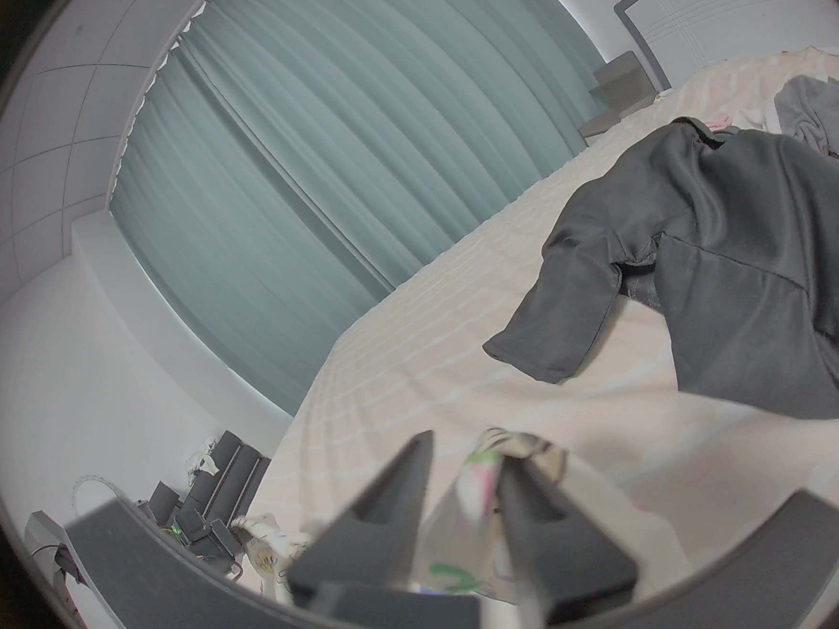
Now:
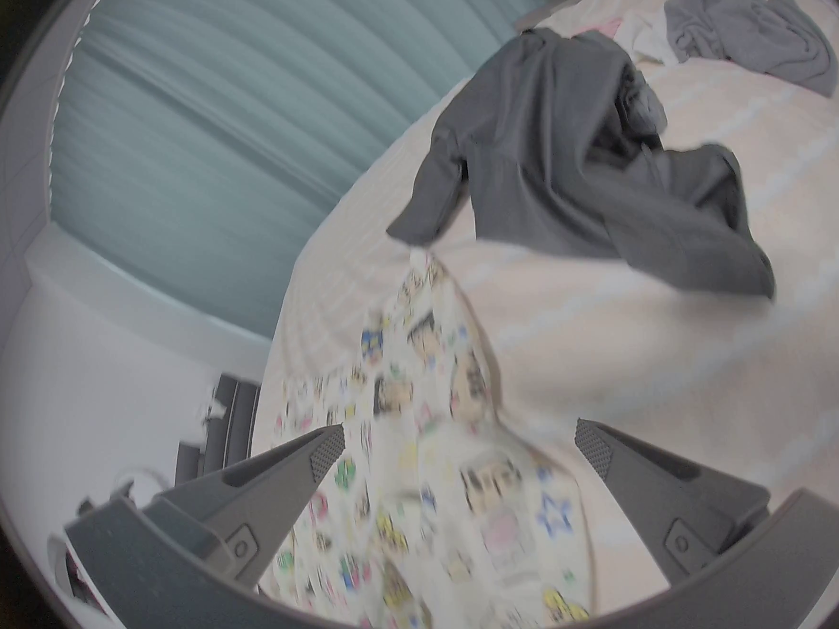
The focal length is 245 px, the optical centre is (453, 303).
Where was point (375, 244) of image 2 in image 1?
[454, 357]
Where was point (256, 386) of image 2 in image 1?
[260, 458]
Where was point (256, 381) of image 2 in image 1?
[262, 454]
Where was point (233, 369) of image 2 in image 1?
[239, 432]
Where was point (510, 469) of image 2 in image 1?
out of view
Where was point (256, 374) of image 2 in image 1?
[264, 448]
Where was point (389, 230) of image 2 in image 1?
[488, 347]
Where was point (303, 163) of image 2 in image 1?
[364, 245]
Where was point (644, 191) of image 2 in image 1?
moved
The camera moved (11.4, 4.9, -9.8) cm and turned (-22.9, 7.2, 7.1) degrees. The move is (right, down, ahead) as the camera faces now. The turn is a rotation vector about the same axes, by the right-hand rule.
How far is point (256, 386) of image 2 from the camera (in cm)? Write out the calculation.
In image 1: (260, 458)
Lens distortion: too large to triangulate
Estimated depth ≈ 174.7 cm
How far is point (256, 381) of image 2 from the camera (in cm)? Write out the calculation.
In image 1: (262, 454)
Lens distortion: too large to triangulate
Estimated depth ≈ 177.2 cm
